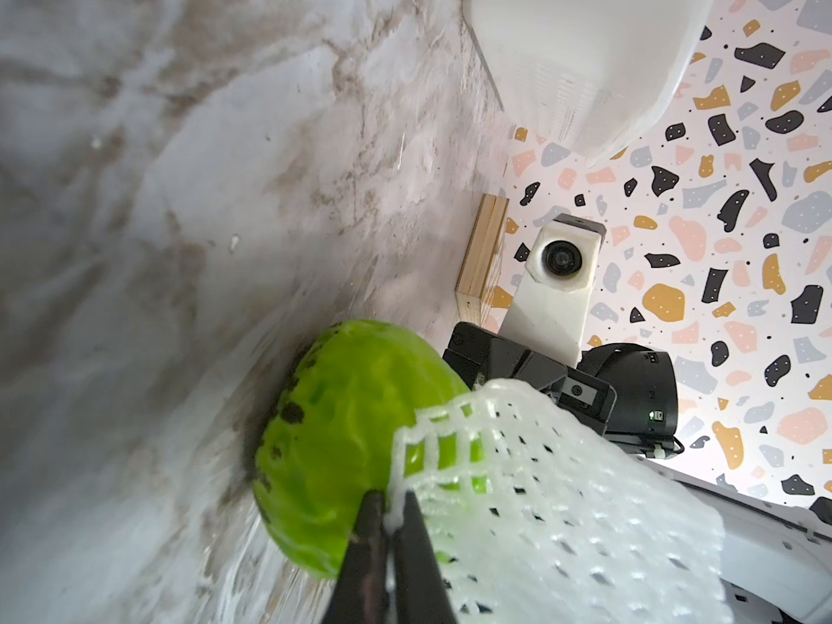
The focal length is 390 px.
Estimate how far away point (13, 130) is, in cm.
5.1
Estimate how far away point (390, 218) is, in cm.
19.1
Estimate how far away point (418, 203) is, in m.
0.228
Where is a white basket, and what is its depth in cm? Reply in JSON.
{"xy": [586, 44], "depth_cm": 18.2}
